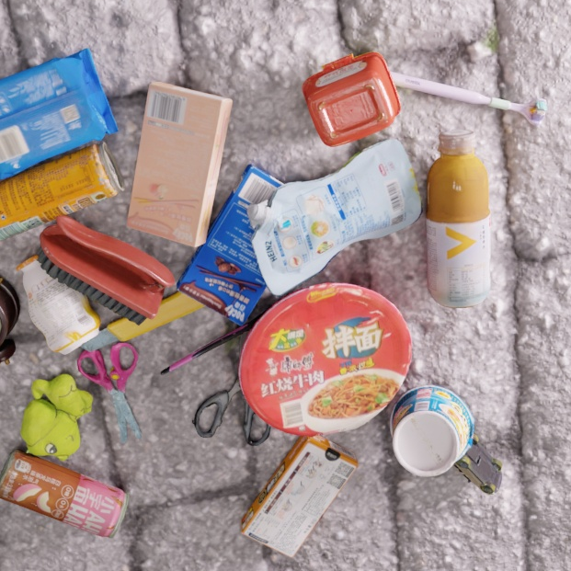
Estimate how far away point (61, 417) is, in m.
0.953
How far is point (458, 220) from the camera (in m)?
0.876
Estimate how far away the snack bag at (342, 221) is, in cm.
89.5
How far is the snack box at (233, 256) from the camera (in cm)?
91.6
